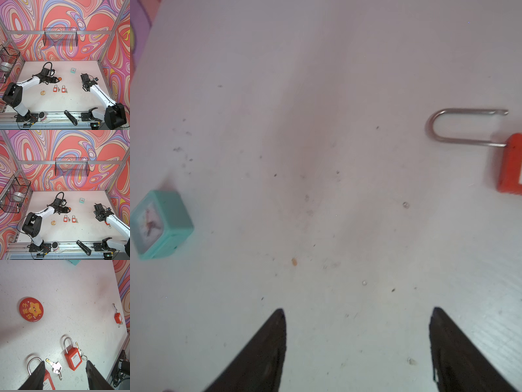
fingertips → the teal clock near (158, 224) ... 28.6cm
